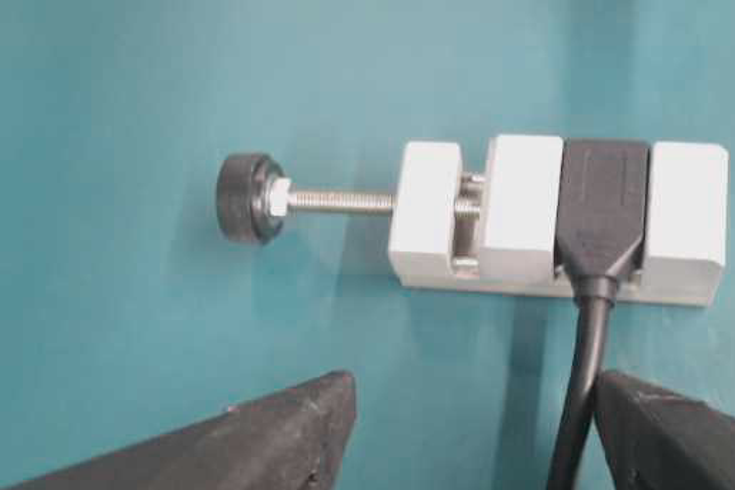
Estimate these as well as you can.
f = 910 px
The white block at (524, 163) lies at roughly 0.17 meters from the camera.
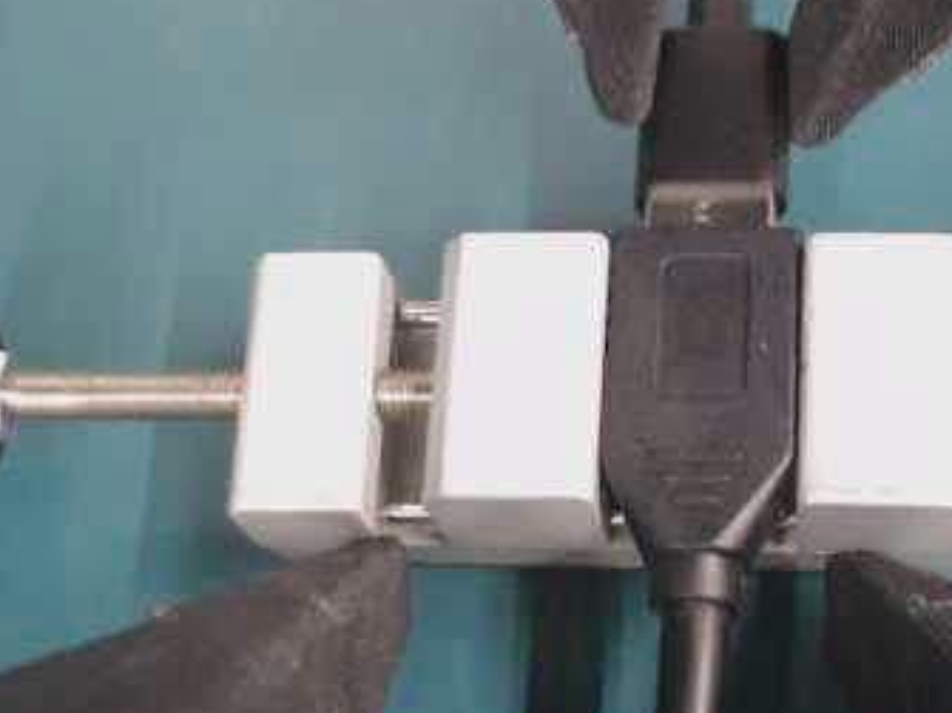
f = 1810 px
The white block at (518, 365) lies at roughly 0.15 meters from the camera.
